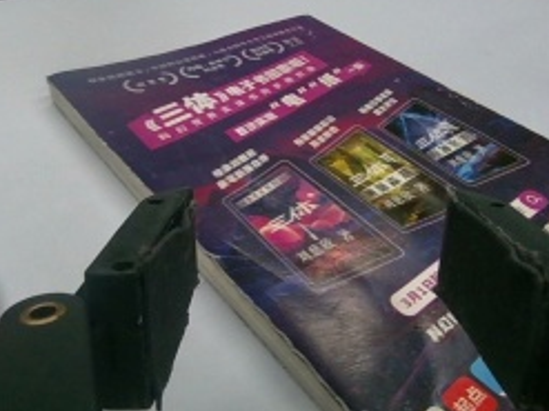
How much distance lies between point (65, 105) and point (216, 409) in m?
0.18

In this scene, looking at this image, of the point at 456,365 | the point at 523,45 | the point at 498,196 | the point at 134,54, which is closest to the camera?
the point at 456,365

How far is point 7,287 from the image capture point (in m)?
0.18

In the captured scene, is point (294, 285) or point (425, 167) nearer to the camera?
point (294, 285)

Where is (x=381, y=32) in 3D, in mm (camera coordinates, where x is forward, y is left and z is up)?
(355, -79, 129)

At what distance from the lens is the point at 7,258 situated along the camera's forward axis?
0.18 metres

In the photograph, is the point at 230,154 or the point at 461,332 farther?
the point at 230,154

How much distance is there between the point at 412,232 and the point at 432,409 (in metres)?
0.07

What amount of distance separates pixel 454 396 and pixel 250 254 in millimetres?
84

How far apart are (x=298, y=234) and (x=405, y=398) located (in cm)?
7.3

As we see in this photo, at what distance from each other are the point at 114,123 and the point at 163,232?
0.17m

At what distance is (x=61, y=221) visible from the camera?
20.1 cm

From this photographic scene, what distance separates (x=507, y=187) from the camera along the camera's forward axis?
225 mm

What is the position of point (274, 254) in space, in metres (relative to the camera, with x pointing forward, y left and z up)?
(0.185, 0.000, -0.019)

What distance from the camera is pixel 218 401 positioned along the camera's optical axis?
152 mm

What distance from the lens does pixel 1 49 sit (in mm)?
300

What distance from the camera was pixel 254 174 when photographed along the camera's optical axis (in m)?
0.22

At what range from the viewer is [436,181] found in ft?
0.74

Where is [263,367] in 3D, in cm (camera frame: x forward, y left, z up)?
(16.1, 0.4, -5.4)

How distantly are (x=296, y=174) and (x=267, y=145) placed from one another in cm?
2.5

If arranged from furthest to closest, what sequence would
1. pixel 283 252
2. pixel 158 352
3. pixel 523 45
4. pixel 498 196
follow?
pixel 523 45 > pixel 498 196 > pixel 283 252 > pixel 158 352

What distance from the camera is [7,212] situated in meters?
0.20

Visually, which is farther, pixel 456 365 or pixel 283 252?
pixel 283 252
